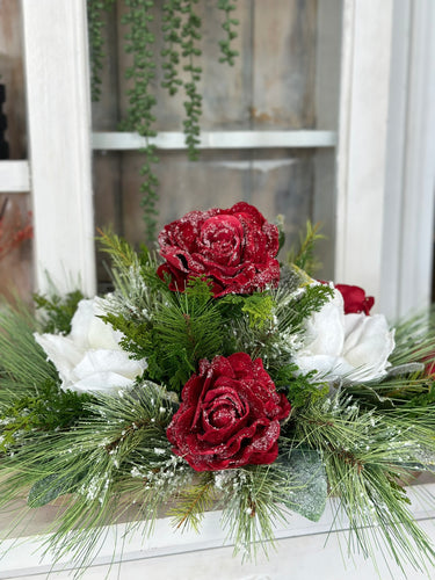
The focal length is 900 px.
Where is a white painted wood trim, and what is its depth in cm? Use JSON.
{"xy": [215, 139], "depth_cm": 118.9}
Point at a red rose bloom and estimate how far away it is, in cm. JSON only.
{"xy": [229, 415], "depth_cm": 84.9}
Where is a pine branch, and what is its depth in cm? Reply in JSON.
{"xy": [194, 502], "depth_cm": 84.2}
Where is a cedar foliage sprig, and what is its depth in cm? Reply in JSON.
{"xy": [306, 249], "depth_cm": 112.0}
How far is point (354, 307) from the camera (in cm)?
106.5
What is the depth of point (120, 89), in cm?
115.3
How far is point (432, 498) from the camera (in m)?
0.97
